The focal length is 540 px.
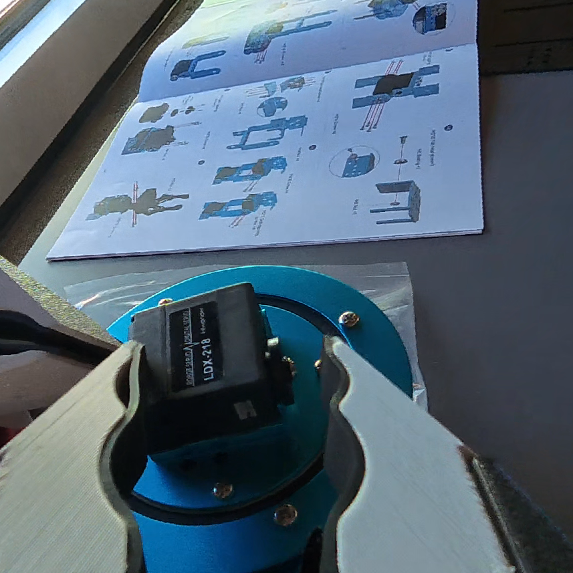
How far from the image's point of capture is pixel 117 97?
2596 mm

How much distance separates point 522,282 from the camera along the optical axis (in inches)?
11.07

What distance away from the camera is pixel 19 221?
2.016 metres

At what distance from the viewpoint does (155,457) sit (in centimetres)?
15.1
